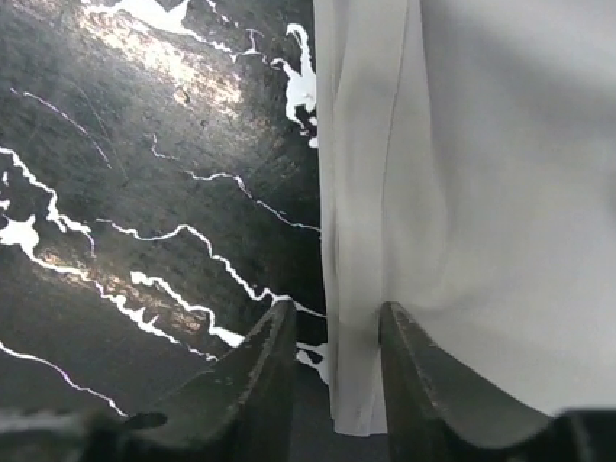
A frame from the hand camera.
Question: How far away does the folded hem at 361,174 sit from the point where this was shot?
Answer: about 5.5 inches

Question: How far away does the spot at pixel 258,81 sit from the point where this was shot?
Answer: about 5.5 inches

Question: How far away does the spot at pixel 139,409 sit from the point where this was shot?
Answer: about 6.3 inches

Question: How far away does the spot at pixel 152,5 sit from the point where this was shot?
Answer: about 5.4 inches

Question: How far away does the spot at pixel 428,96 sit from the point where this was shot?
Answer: about 5.4 inches

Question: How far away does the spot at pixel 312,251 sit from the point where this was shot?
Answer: about 5.9 inches

